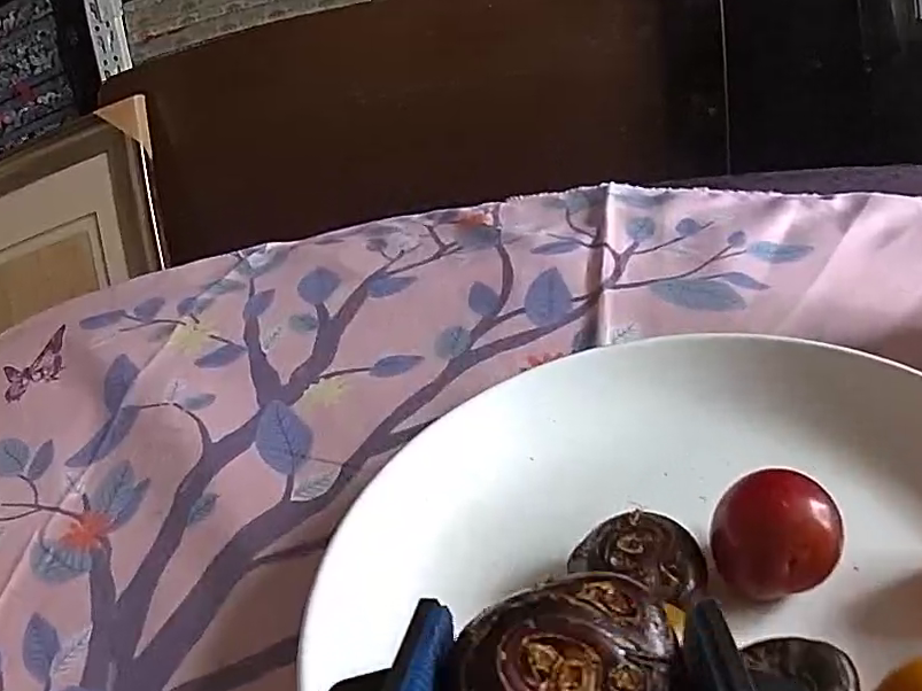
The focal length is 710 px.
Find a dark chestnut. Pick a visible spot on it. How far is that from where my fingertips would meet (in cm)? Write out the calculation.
Where the fingertips would meet: at (563, 630), depth ≈ 13.1 cm
Dark chestnut: at (648, 548), depth ≈ 20.5 cm
Ahead = object depth − fingertip depth = 20.5 − 13.1 = 7.4 cm
Right of the fingertips ≈ 2.5 cm
Down from the fingertips ≈ -0.5 cm
Total distance = √(ahead² + right² + down²) = √(7.4² + 2.5² + (-0.5)²) = 7.8 cm
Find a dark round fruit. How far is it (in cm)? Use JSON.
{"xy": [820, 666], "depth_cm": 16.7}
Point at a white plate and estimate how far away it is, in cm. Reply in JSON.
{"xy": [482, 505], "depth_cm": 24.4}
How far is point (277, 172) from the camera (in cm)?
93.6
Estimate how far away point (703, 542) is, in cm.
23.6
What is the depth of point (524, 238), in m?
0.420
